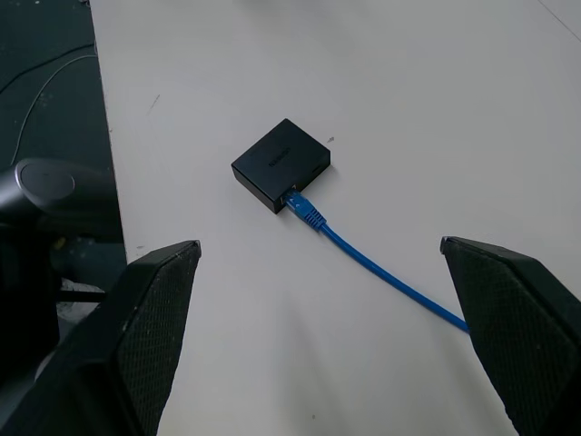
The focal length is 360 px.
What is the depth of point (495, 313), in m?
0.077
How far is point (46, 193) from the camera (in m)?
0.387
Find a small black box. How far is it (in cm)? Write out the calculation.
Location: (285, 161)
Opposite edges: (251, 191), (309, 137)
Apparent size = √((309 - 251)² + (191 - 137)²) = 79 px
Real size ≈ 5.5 cm
Distance = focal length · real size / apparent size = 360 · 5.5 / 79 = 25.1 cm
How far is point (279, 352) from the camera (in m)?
0.206
